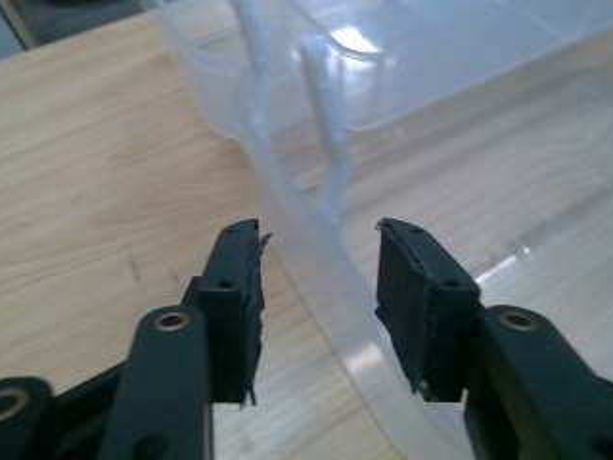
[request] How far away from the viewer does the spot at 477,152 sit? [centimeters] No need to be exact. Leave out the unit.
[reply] 30
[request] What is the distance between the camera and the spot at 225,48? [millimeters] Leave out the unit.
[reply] 371
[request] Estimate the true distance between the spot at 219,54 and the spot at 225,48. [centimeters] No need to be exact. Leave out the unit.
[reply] 1
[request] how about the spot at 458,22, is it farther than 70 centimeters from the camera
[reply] no
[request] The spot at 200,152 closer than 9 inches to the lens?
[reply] no
